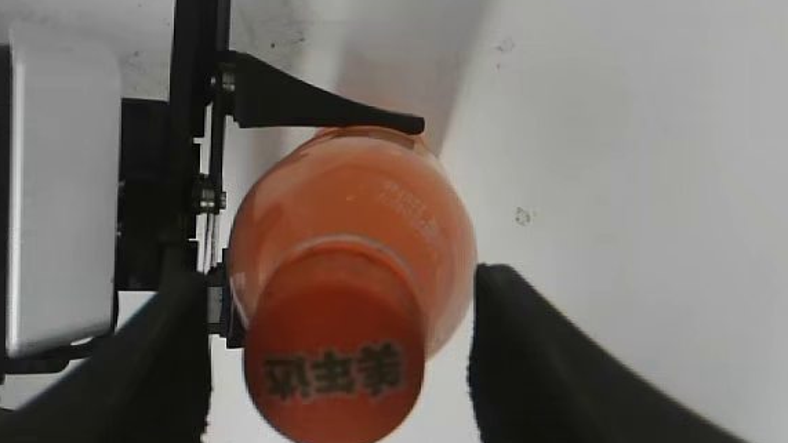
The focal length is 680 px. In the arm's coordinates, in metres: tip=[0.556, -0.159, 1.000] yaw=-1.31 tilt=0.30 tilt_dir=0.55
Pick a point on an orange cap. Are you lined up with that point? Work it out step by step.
Orange cap: at (336, 363)
Spot straight below the gripper: (343, 322)
Error right in the picture ≈ 0.001 m
Error up in the picture ≈ 0.003 m
Picture right, in the arm's axes = (cos(yaw), sin(yaw)) = (cos(-1.31), sin(-1.31)) = (0.258, -0.966)
Picture up, in the arm's axes = (-sin(yaw), cos(yaw)) = (0.966, 0.258)
Move = error right × picture right + error up × picture up = 0.001 × (0.258, -0.966) + 0.003 × (0.966, 0.258) = (0.003, 0.000) m
New position = tip + move = (0.556, -0.159) + (0.003, 0.000) = (0.559, -0.159) m
Distance to move = √(0.003² + 0.000²) = 0.003 m
Lined up (within 0.02 m)? 0.003 < 0.02, so yes
